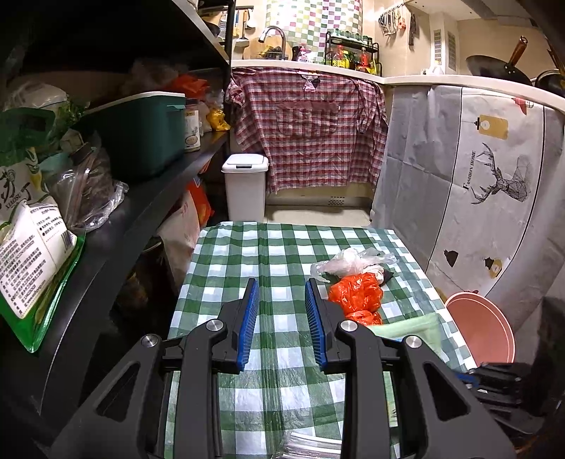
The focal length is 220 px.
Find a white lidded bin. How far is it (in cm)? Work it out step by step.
Location: (246, 189)
Edges: (225, 186), (265, 188)
Size in the image = √((265 − 225)² + (188 − 186)²) = 40 px
Real size ≈ 17.3 cm
Distance from the camera = focal length × real size / size in the image = 220 × 17.3 / 40 = 95.2 cm
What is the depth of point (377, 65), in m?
1.146
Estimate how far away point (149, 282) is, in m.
0.455
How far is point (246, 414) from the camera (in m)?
0.179
